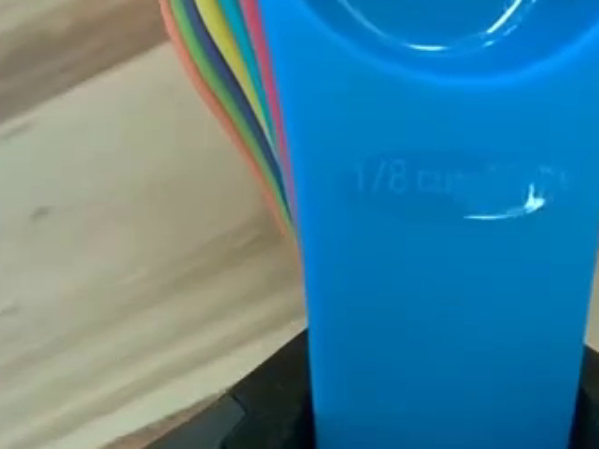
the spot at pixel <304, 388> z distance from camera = 7.7 cm.
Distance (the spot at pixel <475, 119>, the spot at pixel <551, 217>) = 1.4 cm.
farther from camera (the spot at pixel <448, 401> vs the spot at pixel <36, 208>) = The spot at pixel <36, 208>.
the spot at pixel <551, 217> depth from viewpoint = 6.2 cm.
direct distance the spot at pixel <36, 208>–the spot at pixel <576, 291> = 14.0 cm.
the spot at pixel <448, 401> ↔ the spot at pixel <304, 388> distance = 1.9 cm.
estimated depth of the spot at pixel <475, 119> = 6.0 cm.
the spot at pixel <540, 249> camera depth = 6.3 cm.
